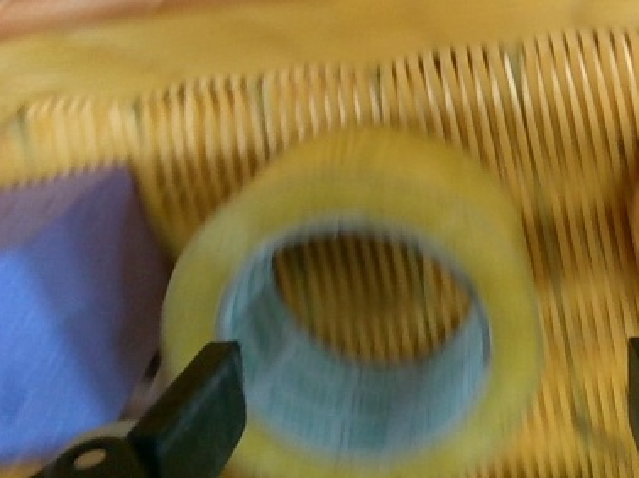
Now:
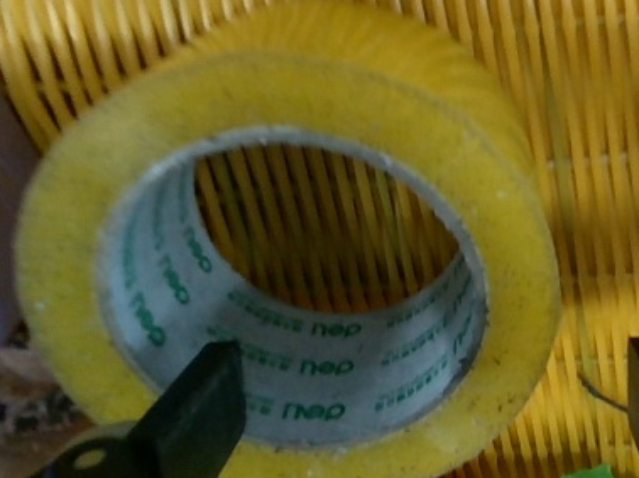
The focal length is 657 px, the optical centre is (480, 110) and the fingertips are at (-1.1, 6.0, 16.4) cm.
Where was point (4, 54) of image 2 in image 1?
[140, 168]
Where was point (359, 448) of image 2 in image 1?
[397, 463]
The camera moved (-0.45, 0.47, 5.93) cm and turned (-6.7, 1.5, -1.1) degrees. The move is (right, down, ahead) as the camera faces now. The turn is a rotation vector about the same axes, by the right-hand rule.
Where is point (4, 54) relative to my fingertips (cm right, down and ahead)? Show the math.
Same point in image 1: (140, 168)
Lens distortion: small
Without the rotation = (140, 168) rotated by (6.7, -1.5, 1.1) degrees = (119, 85)
Disparity in x = 119 - 4 = 115 px
Pixels from centre = 119 - 480 = -361 px
Depth = (focal length * move right - pixels from centre * move ahead) / disparity = (657 * (-0.45) - (-361) * 5.93) / 115 = (-295.65 - (-2140.73)) / 115 = 1845.08 / 115 = 16.0 cm
Right of the camera ~ -11.8 cm
Down from the camera ~ -1.4 cm
From the fingertips = (right, down, depth) - fingertips = (-11.8, -1.4, 16.0) - (-1.1, 6.0, 16.4) = (-10.7, -7.4, -0.4) cm
Between the fingers? no
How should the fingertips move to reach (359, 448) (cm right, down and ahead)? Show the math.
Same point in image 1: (397, 463)
Lens distortion: small
Without the rotation = (397, 463) rotated by (6.7, -1.5, 1.1) degrees = (379, 369)
Disparity in y = 369 - 448 = -79 px
Pixels from centre = 369 - 110 = 259 px
Depth = (focal length * move down - pixels from centre * move ahead) / disparity = (657 * 0.47 - 259 * 5.93) / (-79) = (308.79 - 1535.87) / (-79) = -1227.08 / (-79) = 15.5 cm
Right of the camera = (x - centre x) * depth / focal length = (359 - 480) * 15.5 / 657 = -2.9 cm
Down from the camera = (y - centre y) * depth / focal length = (448 - 110) * 15.5 / 657 = 8.0 cm
From the fingertips = (right, down, depth) - fingertips = (-2.9, 8.0, 15.5) - (-1.1, 6.0, 16.4) = (-1.8, 2.0, -0.9) cm
Between the fingers? no
